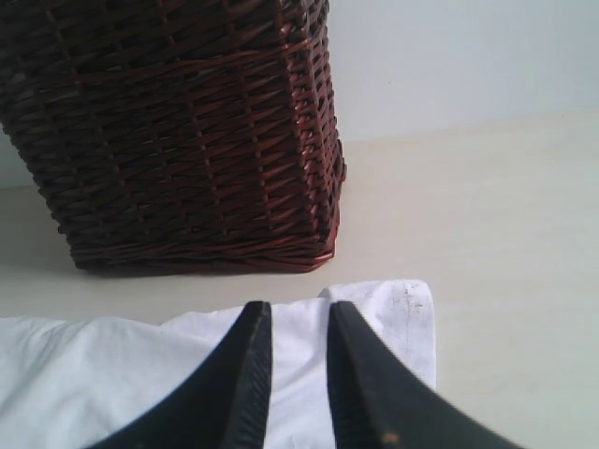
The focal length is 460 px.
Is the basket at pixel (171, 123) to the gripper's left or to its right?

Left

